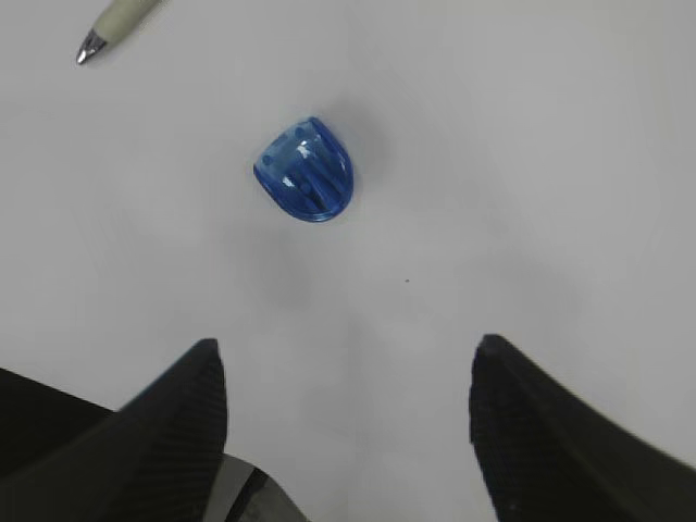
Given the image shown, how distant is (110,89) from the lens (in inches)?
9.17

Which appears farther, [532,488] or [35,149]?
[35,149]

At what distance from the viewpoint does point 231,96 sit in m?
0.23

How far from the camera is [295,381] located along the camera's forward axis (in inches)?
10.39

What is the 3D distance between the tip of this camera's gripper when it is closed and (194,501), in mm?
42

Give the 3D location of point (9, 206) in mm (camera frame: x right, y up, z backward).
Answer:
(-156, 16, -246)

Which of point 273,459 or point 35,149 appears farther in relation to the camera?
point 273,459

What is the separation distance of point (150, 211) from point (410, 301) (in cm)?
12.7

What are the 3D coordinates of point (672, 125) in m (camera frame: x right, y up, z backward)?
(0.138, 0.049, -0.231)

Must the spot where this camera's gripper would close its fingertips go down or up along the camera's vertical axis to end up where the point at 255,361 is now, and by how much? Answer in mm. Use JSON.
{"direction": "down", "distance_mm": 34}

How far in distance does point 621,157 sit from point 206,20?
187 millimetres

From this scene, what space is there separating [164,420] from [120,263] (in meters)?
0.18

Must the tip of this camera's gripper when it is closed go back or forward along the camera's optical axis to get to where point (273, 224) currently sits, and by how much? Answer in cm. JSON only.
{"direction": "forward", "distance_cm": 12.4}

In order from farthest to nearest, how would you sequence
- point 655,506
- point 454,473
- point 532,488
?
point 454,473 > point 532,488 > point 655,506

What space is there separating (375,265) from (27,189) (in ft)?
0.53

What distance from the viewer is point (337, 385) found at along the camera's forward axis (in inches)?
10.40

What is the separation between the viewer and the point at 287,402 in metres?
0.27

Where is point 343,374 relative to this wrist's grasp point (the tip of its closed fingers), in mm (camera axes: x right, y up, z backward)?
(-2, -41, -141)

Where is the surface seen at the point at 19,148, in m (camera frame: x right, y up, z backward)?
(-0.148, 0.041, -0.240)

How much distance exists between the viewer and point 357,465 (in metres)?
0.28

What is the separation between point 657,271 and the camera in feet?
0.81

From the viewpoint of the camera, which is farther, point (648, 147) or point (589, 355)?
point (589, 355)

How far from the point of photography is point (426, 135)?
234 mm

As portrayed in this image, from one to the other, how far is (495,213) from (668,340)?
0.10 m

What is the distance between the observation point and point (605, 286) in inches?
9.77

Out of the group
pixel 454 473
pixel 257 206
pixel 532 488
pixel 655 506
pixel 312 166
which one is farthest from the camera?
pixel 454 473

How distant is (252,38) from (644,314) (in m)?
0.22
